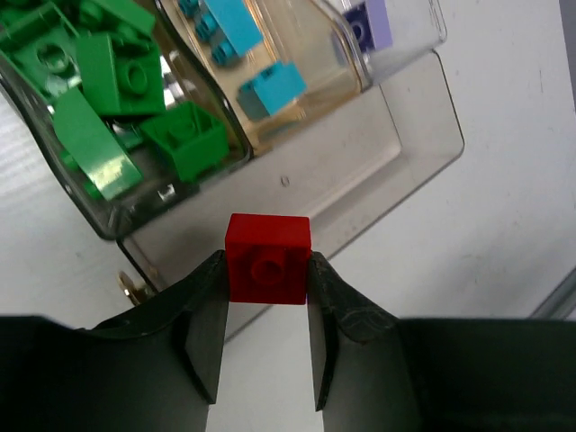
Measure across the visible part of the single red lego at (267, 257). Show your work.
Physical span: about 3.7 cm
Endpoints: (265, 303), (269, 215)
Span in the image = sqrt((269 - 265)^2 + (303 - 215)^2) = 88 px
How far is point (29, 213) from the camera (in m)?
0.19
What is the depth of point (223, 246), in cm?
24.6
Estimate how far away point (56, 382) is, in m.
0.04
